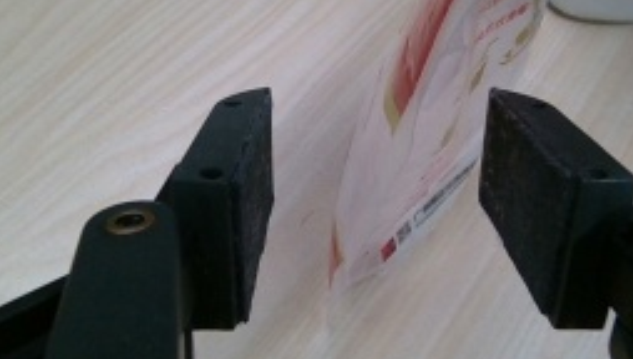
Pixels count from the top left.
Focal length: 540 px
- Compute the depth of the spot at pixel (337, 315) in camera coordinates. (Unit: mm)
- 219 millimetres
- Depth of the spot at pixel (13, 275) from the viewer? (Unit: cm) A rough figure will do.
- 22 centimetres
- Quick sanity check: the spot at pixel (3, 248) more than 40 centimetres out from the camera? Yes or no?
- no
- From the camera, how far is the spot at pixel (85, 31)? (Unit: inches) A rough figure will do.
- 11 inches
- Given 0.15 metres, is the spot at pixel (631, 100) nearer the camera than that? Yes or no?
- no
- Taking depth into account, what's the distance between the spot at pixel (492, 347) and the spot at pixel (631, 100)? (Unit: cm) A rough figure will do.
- 16 centimetres
